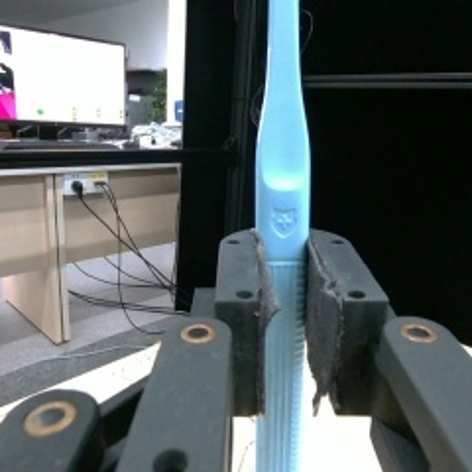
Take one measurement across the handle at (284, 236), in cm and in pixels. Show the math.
Physical size ≈ 1.1 cm
Opposite edges: (260, 236), (307, 236)
Size in the image = 307 - 260 = 47 px
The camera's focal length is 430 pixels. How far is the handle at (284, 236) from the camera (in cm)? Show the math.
Depth = focal length · physical size / size in the image = 430 · 1.1 / 47 = 10.1 cm
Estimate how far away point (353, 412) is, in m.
0.082
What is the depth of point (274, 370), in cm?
11.0
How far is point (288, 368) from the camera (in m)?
0.110
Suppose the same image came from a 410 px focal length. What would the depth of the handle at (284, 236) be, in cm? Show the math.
Depth = focal length · physical size / size in the image = 410 · 1.1 / 47 = 9.6 cm
